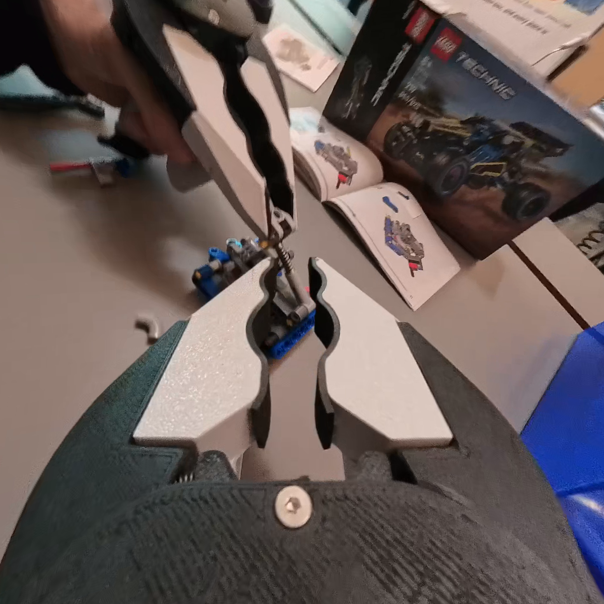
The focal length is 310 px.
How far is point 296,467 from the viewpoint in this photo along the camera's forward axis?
18.0 cm

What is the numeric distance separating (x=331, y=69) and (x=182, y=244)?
41.0cm

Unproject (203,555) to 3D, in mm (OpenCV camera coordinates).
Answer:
(-14, 36, 46)

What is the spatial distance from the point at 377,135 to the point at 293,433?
0.320 meters

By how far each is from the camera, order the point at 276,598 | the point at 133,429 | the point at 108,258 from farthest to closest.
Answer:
1. the point at 108,258
2. the point at 133,429
3. the point at 276,598

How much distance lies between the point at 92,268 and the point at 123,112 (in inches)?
3.84

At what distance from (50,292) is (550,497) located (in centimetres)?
21.7

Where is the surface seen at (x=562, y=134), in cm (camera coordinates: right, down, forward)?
(21.6, -14.0, 26.2)

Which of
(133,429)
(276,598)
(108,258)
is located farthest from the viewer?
(108,258)

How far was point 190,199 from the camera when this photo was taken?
9.36 inches

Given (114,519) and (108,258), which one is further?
(108,258)

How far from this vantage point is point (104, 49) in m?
0.147

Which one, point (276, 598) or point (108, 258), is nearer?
point (276, 598)

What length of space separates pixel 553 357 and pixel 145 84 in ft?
1.358

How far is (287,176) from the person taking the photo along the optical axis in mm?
167

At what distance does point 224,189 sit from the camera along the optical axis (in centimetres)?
15.1

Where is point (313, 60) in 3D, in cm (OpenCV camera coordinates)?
(1.6, -35.9, 44.9)

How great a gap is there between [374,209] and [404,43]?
0.156 m

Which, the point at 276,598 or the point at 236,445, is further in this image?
the point at 236,445

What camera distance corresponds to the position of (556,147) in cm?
26.8

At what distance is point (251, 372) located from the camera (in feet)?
0.256

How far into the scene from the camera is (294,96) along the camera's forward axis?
382 mm

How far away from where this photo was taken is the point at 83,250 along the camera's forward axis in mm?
186
